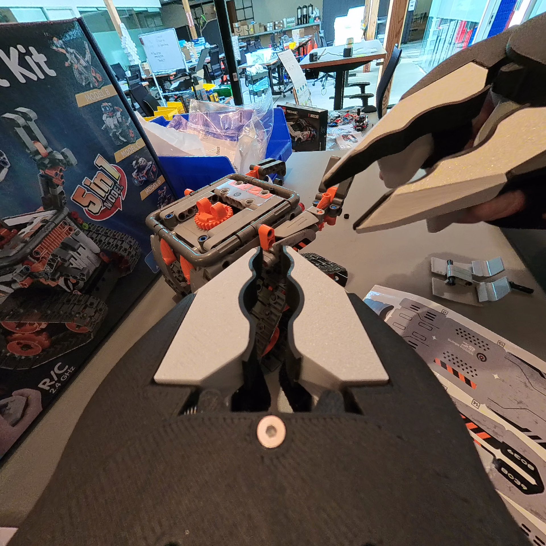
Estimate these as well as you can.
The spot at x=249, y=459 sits 4.5 centimetres from the camera.
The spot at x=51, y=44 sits 17.9 centimetres from the camera.
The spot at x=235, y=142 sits 42.4 centimetres from the camera.
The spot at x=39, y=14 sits 460.8 centimetres from the camera.
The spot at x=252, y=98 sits 446.8 centimetres from the camera.
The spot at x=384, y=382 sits 6.3 centimetres from the camera.
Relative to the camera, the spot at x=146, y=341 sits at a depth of 7.4 centimetres.
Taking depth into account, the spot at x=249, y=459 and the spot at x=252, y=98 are 561.4 centimetres apart.
